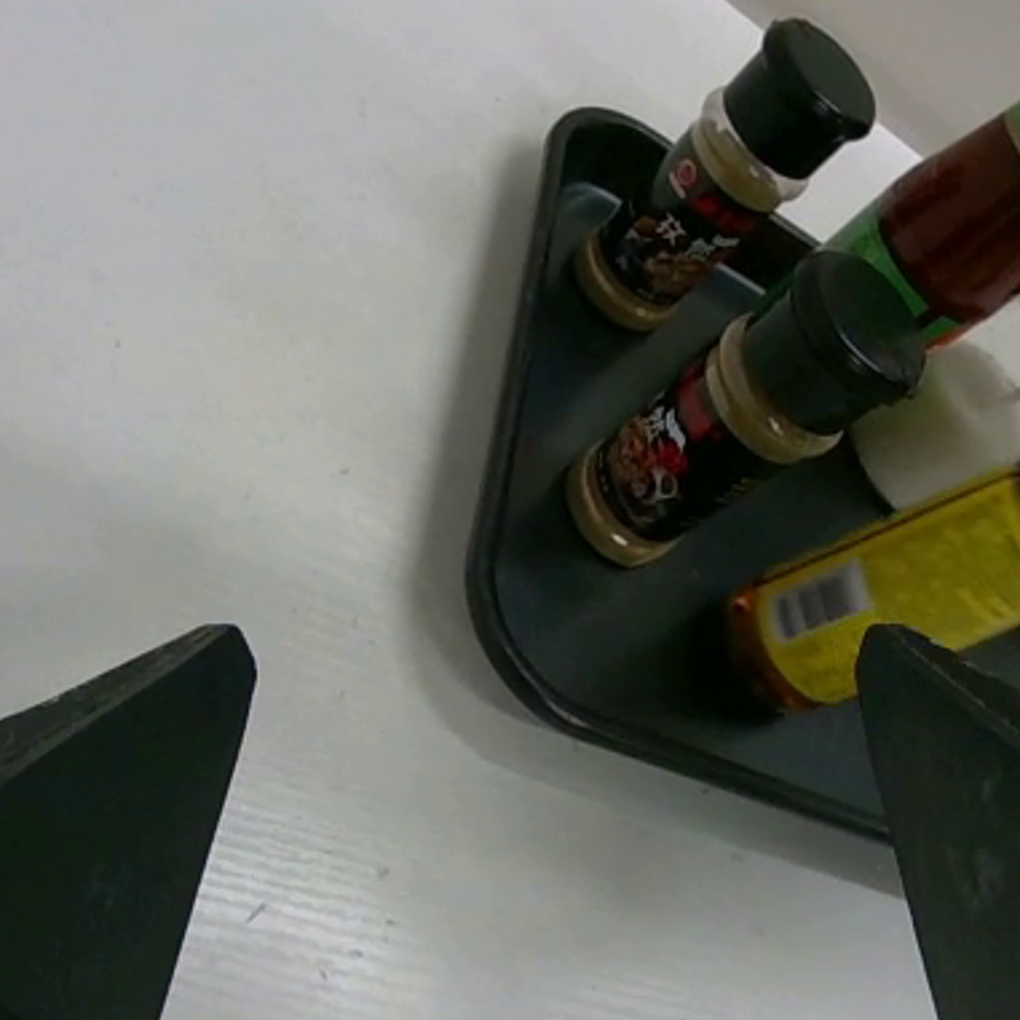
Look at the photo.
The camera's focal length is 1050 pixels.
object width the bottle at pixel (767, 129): 0.035 m
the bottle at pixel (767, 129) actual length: 0.107 m
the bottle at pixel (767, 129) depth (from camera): 0.296 m
